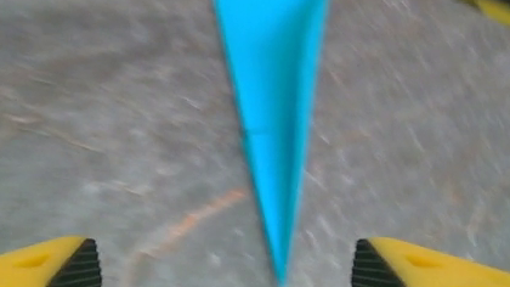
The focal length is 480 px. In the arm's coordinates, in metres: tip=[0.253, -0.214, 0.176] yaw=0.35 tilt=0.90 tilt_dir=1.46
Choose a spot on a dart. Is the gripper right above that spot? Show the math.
Dart: at (275, 106)
Spot straight below the gripper: (64, 253)
Offset right in the picture ≈ 0.120 m
Offset up in the picture ≈ 0.087 m
Picture right, in the arm's axes = (cos(yaw), sin(yaw)) = (cos(0.35), sin(0.35)) = (0.939, 0.343)
Picture up, in the arm's axes = (-sin(yaw), cos(yaw)) = (-0.343, 0.939)
Move = offset right × picture right + offset up × picture up = 0.120 × (0.939, 0.343) + 0.087 × (-0.343, 0.939) = (0.083, 0.123) m
Goal = tip + move = (0.253, -0.214) + (0.083, 0.123) = (0.336, -0.091) m
Distance to move = √(0.083² + 0.123²) = 0.148 m
Lined up (within 0.02 m)? 0.148 ≥ 0.02, so no
